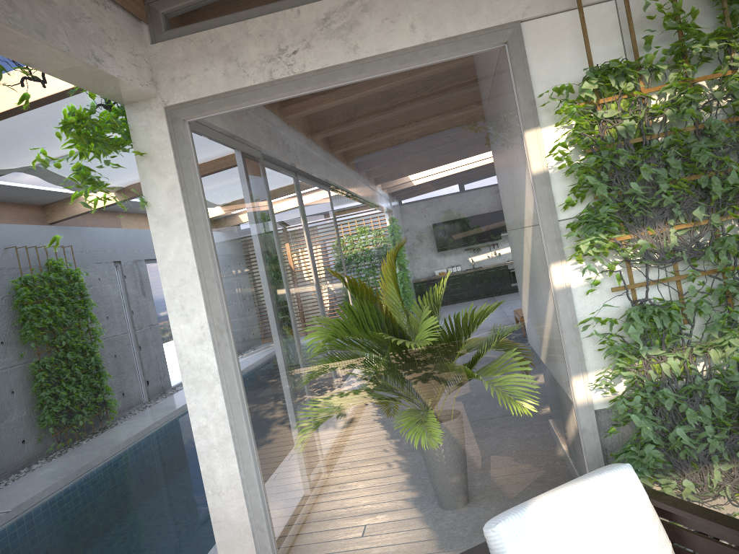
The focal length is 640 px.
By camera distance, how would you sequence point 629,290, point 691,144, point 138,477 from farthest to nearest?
point 138,477, point 629,290, point 691,144

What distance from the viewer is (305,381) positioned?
3.32 meters

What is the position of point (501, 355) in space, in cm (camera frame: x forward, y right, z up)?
(318, 65, -39)

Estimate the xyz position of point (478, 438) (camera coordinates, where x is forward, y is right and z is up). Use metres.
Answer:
(3.22, 0.55, -0.82)

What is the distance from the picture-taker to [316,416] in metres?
3.32

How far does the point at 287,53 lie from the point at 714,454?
9.11ft

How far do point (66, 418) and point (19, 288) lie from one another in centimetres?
194

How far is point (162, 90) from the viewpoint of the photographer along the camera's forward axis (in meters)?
3.28

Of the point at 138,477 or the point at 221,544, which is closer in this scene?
the point at 221,544

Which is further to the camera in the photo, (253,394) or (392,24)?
(253,394)

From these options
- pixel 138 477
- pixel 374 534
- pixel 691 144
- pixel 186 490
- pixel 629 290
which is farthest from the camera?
pixel 138 477

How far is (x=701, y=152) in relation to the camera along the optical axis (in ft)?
9.03

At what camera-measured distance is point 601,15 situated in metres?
3.01

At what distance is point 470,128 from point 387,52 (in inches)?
21.6

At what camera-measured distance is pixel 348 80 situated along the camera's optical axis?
10.4 ft

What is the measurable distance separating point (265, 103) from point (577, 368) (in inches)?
80.3

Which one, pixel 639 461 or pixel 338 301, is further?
pixel 338 301

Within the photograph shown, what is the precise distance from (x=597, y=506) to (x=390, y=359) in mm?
1303

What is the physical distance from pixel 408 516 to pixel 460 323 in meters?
1.03

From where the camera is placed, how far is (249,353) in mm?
3352

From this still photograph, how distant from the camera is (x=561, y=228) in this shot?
3.09 metres

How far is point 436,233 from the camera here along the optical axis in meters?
3.19

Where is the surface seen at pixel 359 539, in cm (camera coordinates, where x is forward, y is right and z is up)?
(333, -5, -137)
